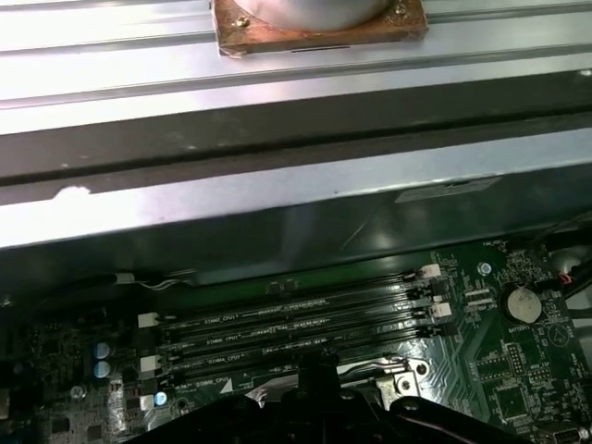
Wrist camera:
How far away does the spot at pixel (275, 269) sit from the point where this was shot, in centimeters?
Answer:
Somewhere near 19.2 centimeters.
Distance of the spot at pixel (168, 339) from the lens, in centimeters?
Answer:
Around 18.7 centimeters.
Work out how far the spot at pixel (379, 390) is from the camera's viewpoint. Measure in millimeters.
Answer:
190 millimeters, roughly.
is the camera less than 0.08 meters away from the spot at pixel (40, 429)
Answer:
No.
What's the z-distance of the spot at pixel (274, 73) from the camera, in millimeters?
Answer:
About 263 millimeters.
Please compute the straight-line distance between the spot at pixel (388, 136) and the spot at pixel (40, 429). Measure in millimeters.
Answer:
It comes to 216 millimeters.
